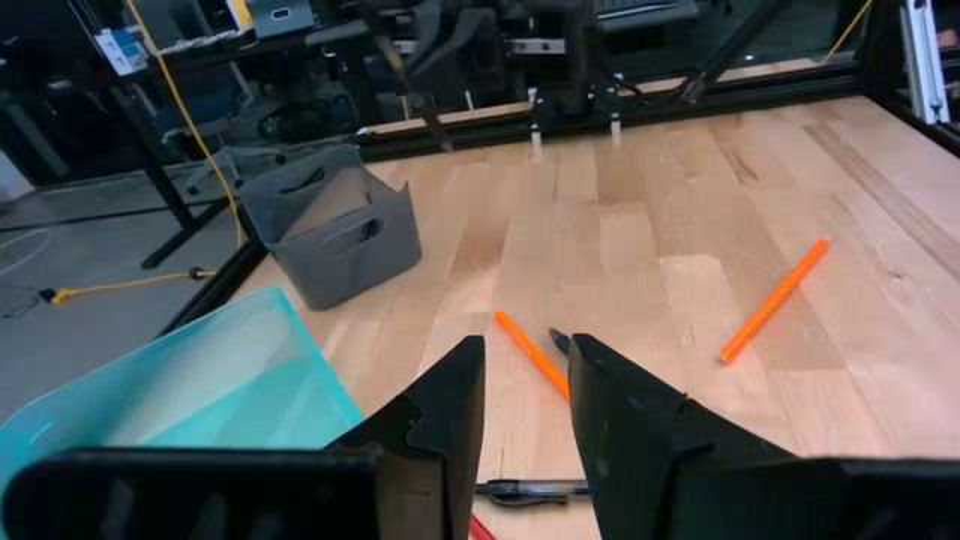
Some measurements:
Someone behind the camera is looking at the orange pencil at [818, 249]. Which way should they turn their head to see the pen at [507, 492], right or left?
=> left
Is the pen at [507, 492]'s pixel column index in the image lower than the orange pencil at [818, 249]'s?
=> yes
